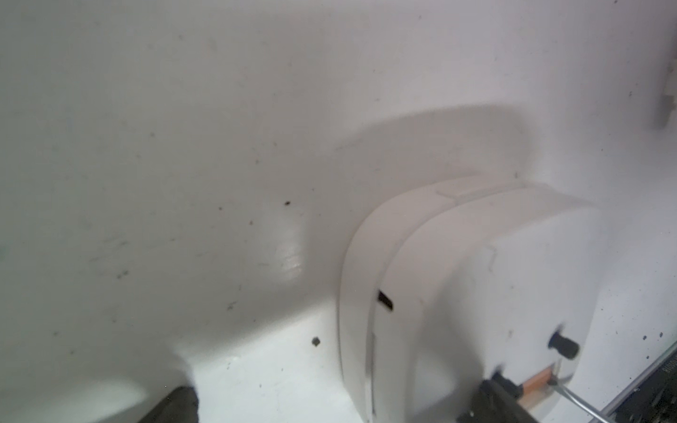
In terms of depth, which comes first from the camera: the surface at column 222, row 289 or the surface at column 641, row 34?
Answer: the surface at column 222, row 289
distance from camera to the surface at column 156, row 133?
Answer: 6.6 cm
The surface at column 194, row 261 closer than the surface at column 663, row 201?
Answer: yes
From this vantage point, how far off is the surface at column 388, row 222?
Answer: 9.5 cm
From the camera's point of view, is the surface at column 551, row 62 more than 20 cm away?
Answer: no
How much is the distance from the surface at column 222, row 289 to the surface at column 388, row 222?
Answer: 4.9 cm
How far do you reckon the surface at column 641, row 34 is from the surface at column 156, row 133?
Answer: 18.4 cm
how far away is the surface at column 551, row 62 from the surface at column 663, row 201
Answer: 15.0 cm
